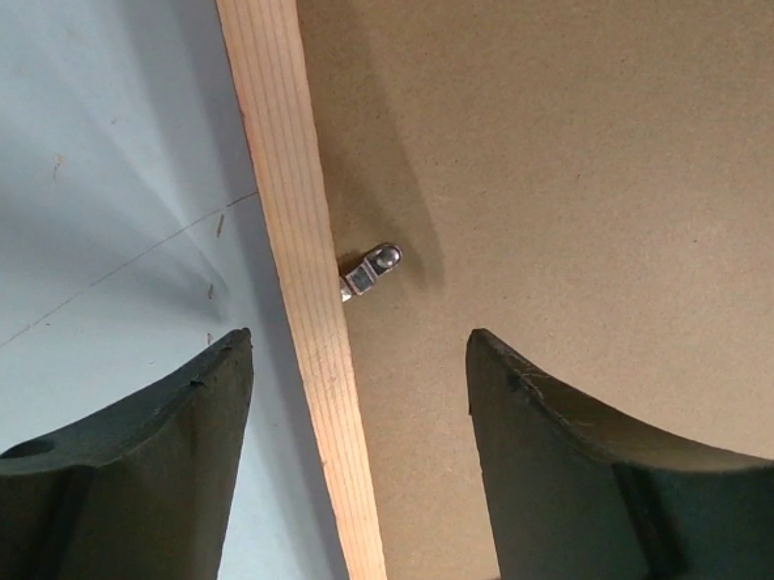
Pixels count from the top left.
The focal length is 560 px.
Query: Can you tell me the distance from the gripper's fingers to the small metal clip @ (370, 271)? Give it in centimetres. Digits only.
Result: 1.9
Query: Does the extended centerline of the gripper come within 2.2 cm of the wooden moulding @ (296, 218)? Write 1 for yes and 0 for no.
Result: 0
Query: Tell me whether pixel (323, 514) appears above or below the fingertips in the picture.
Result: below
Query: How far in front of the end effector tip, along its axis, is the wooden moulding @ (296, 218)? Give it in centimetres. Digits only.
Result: 1.1
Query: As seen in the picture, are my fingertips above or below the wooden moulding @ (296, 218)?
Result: below
